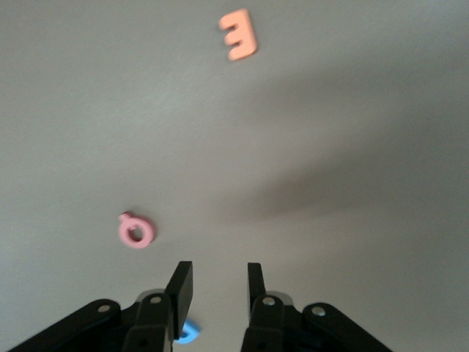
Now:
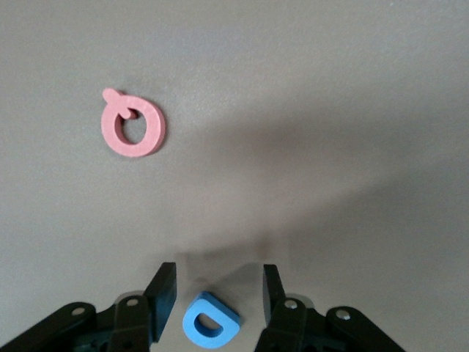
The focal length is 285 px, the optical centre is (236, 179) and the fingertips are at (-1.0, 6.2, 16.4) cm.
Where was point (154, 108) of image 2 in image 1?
[148, 224]
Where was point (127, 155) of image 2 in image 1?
[136, 247]
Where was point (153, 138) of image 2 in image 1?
[150, 236]
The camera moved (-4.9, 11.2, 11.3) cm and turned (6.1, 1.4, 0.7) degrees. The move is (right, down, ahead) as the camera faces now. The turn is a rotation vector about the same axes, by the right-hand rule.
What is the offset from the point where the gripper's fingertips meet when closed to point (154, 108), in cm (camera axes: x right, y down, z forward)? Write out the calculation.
Same point in image 1: (148, 224)
Lens distortion: small
Corrected for the turn = (148, 224) rotated by (-6.1, -1.4, -0.7) degrees = (139, 257)
Parallax in y = 257 - 108 = 149 px
Pixels from centre = 257 - 179 = 78 px
Depth = (focal length * move down - pixels from centre * move ahead) / parallax = (285 * 11.2 - 78 * 11.3) / 149 = (3192 - 881.4) / 149 = 2310.6 / 149 = 15.5 cm
Right of the camera = (x - centre x) * depth / focal length = (154 - 236) * 15.5 / 285 = -4.5 cm
Down from the camera = (y - centre y) * depth / focal length = (108 - 179) * 15.5 / 285 = -3.9 cm
From the fingertips = (right, down, depth) - fingertips = (-4.5, -3.9, 15.5) - (-1.0, 6.2, 16.4) = (-3.5, -10.1, -0.9) cm
Between the fingers? no
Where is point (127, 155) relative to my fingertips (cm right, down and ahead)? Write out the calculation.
Same point in image 1: (136, 247)
Lens distortion: small
Corrected for the turn = (136, 247) rotated by (-6.1, -1.4, -0.7) degrees = (126, 282)
Parallax in y = 282 - 155 = 127 px
Pixels from centre = 282 - 179 = 103 px
Depth = (focal length * move down - pixels from centre * move ahead) / parallax = (285 * 11.2 - 103 * 11.3) / 127 = (3192 - 1163.9) / 127 = 2028.1 / 127 = 16.0 cm
Right of the camera = (x - centre x) * depth / focal length = (127 - 236) * 16.0 / 285 = -6.1 cm
Down from the camera = (y - centre y) * depth / focal length = (155 - 179) * 16.0 / 285 = -1.3 cm
From the fingertips = (right, down, depth) - fingertips = (-6.1, -1.3, 16.0) - (-1.0, 6.2, 16.4) = (-5.1, -7.5, -0.4) cm
Between the fingers? no
